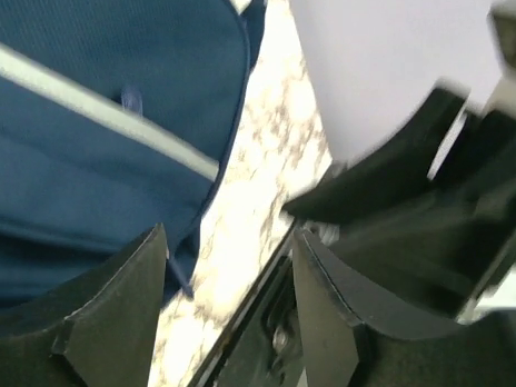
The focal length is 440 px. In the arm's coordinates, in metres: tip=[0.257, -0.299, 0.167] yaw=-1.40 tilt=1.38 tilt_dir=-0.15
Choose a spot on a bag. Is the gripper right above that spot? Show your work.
Bag: at (75, 49)
Spot straight below the gripper: (78, 256)
Error right in the image ≈ -0.025 m
Error up in the image ≈ 0.084 m
Image right, in the arm's axes = (cos(yaw), sin(yaw)) = (cos(-1.40), sin(-1.40)) = (0.170, -0.985)
Image up, in the arm's axes = (-sin(yaw), cos(yaw)) = (0.985, 0.170)
Move = error right · image right + error up · image up = -0.025 · (0.170, -0.985) + 0.084 · (0.985, 0.170) = (0.078, 0.039) m
Target = tip + move = (0.257, -0.299) + (0.078, 0.039) = (0.335, -0.260) m
Length of the move = √(0.078² + 0.039²) = 0.087 m
Lined up (within 0.02 m)? 0.087 ≥ 0.02, so no
